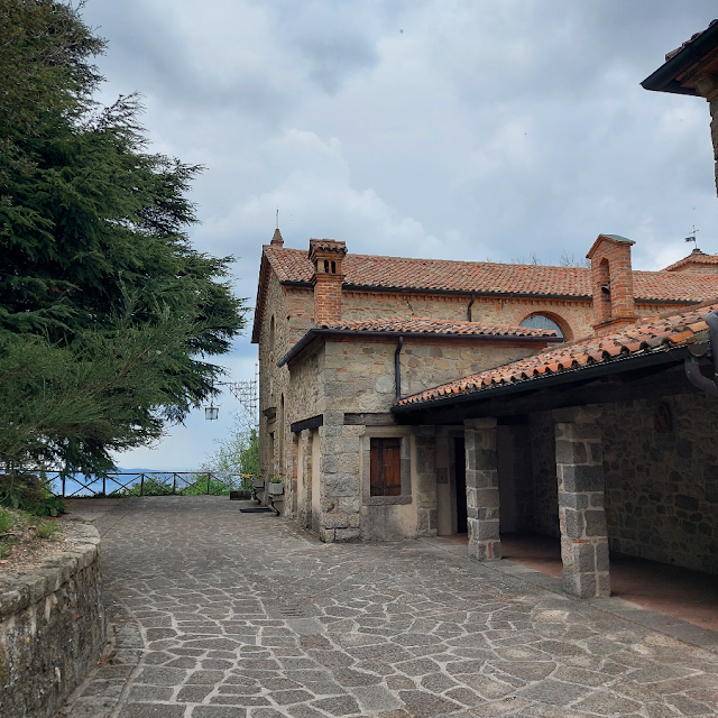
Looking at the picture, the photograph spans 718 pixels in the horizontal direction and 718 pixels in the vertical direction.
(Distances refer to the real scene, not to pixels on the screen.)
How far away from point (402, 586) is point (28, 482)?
4760 millimetres

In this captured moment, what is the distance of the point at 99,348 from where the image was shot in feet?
21.8

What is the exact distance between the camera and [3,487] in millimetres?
5875

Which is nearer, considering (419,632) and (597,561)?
(419,632)

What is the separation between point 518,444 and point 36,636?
32.2 feet

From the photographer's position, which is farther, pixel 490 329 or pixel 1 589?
pixel 490 329

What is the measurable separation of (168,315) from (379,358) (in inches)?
206

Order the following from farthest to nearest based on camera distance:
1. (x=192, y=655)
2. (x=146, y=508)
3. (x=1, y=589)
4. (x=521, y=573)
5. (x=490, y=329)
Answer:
(x=146, y=508) > (x=490, y=329) > (x=521, y=573) > (x=192, y=655) > (x=1, y=589)

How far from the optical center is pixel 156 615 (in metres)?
5.99

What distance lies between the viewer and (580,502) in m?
6.58

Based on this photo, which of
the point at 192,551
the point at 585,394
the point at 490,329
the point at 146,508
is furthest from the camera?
the point at 146,508

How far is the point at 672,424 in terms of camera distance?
8.09m

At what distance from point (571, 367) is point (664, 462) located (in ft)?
11.8

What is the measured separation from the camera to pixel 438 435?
11.4 m

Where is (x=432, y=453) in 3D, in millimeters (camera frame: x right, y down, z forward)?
(1418, 1830, 11328)

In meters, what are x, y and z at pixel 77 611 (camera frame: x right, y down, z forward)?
(-2.02, 1.82, 4.21)

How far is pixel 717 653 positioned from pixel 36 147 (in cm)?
1282

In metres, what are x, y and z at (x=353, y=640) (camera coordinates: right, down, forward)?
(-0.05, 2.53, 5.28)

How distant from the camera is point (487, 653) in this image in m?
4.86

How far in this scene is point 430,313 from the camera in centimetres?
1698

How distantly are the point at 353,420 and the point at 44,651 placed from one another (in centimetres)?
781

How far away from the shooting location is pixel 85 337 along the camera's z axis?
38.4ft

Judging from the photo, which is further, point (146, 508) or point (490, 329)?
point (146, 508)
